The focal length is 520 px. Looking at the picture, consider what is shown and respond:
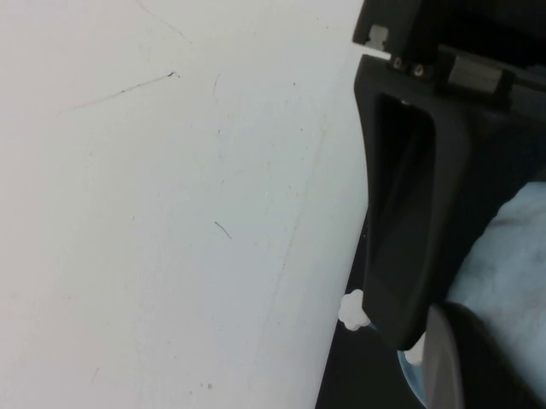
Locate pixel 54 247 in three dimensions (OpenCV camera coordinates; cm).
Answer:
(-16.7, 2.9, 39.5)

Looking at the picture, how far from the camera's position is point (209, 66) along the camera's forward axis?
49.1 centimetres

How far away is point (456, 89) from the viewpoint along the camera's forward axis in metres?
0.133

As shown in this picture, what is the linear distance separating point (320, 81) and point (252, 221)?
0.617 ft

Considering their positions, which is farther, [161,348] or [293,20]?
[293,20]

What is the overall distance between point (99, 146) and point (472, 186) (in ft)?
1.159

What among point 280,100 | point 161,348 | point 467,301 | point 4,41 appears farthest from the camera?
point 280,100

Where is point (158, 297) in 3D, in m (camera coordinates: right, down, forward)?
(-0.101, 0.077, 0.451)

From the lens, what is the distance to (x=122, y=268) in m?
0.430

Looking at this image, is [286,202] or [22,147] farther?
[286,202]

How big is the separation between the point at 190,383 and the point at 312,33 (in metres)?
0.391

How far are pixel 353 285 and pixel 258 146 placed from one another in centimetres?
20.6

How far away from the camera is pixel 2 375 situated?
369mm

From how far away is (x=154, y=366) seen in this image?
0.447 meters

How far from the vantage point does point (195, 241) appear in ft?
1.567

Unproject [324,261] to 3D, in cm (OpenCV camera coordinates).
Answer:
(5.7, 5.9, 59.1)

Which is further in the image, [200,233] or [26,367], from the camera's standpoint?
[200,233]

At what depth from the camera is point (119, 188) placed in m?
0.430

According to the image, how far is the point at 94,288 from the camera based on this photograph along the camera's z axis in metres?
0.414

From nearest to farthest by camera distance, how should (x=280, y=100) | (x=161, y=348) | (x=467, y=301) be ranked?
(x=467, y=301) → (x=161, y=348) → (x=280, y=100)

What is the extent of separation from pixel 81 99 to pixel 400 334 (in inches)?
13.60

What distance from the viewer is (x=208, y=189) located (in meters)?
0.488

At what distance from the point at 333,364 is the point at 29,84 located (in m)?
0.412
